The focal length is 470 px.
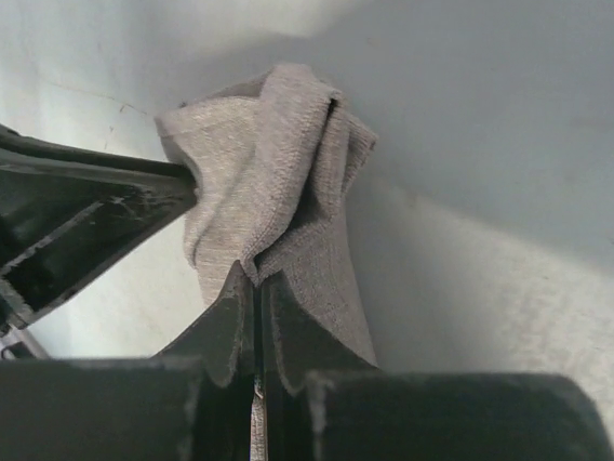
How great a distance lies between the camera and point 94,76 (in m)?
0.264

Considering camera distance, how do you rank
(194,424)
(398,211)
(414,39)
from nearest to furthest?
(194,424) → (414,39) → (398,211)

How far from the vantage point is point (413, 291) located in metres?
0.171

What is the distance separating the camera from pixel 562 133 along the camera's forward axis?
0.128m

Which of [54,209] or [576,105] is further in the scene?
[54,209]

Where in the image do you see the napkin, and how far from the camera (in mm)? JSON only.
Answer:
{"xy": [278, 167], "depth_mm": 136}

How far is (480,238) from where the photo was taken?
0.151 metres

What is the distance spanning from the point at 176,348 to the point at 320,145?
78mm

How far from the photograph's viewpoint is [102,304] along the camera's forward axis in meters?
0.349

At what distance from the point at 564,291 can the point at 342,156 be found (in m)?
0.074

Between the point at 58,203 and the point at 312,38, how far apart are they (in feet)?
0.382

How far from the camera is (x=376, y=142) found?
0.533 ft

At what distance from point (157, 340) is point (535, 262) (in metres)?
0.243

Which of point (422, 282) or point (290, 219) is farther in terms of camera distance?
point (422, 282)

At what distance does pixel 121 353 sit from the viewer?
0.351 metres

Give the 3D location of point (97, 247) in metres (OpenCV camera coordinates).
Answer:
(-0.087, 0.007, 0.187)

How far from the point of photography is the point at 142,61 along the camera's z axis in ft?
0.762

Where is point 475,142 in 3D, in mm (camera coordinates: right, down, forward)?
(50, -26, 143)
